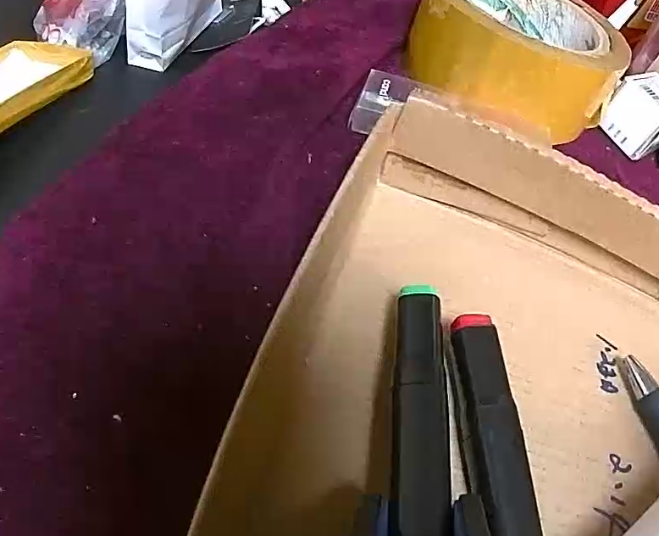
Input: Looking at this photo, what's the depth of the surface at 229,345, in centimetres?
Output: 15.0 centimetres.
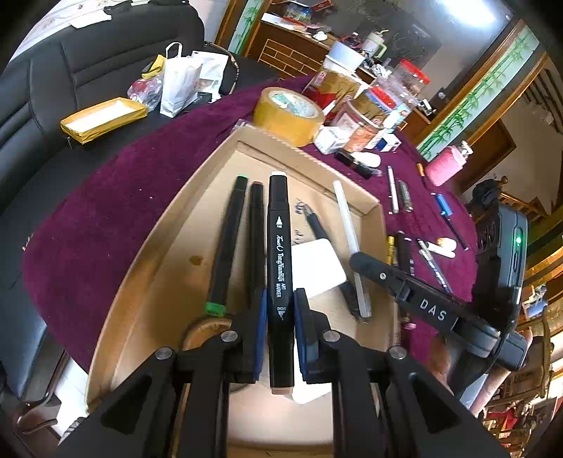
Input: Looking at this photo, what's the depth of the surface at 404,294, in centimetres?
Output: 12.2 centimetres.
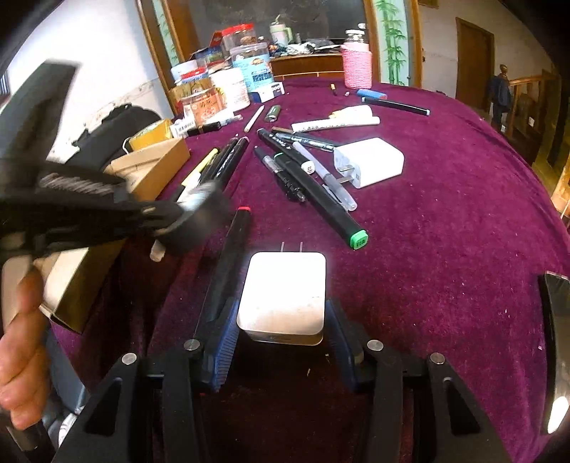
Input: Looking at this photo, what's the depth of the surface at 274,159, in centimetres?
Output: 23.4 centimetres.
